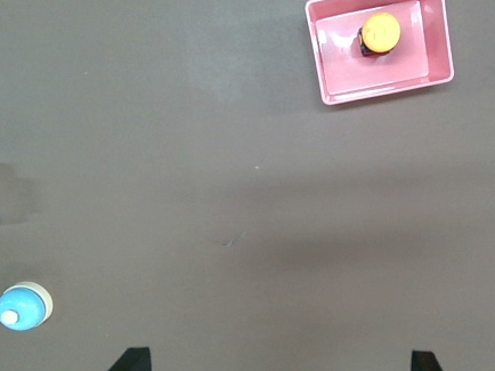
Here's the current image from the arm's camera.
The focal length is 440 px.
Determine the physical width of the button at (380, 31). Reply in plain English.
Roughly 40 millimeters.

From this vantage point, how far off is the button at (380, 31)? Reply in plain English.
Around 450 millimeters.

